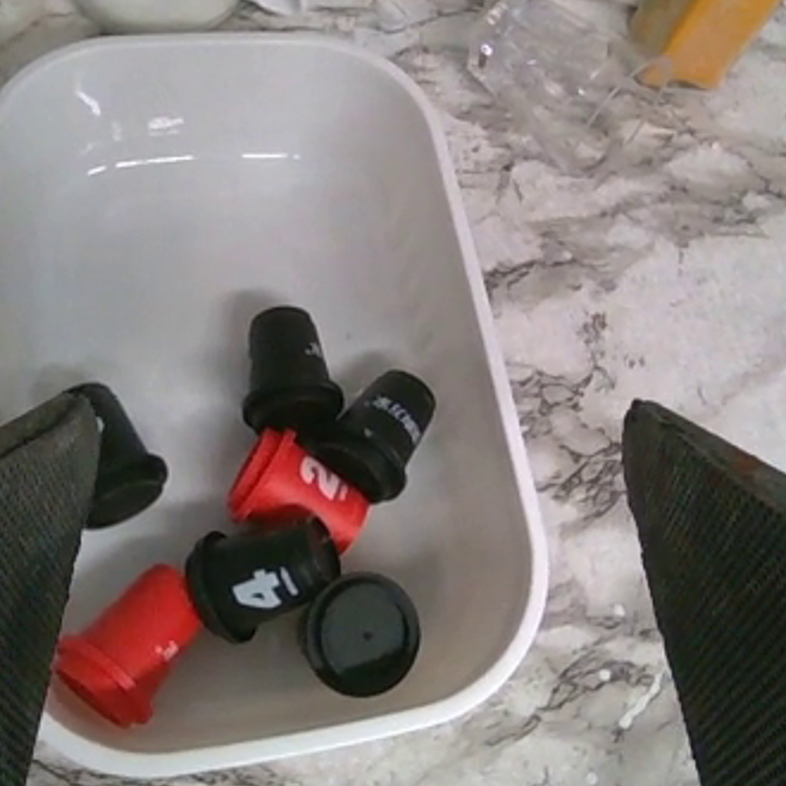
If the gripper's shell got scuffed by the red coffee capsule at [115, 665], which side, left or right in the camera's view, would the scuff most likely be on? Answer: Left.
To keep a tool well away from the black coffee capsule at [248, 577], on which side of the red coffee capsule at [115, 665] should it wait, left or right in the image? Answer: Left.
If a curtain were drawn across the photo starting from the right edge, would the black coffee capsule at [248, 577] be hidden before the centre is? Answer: No.
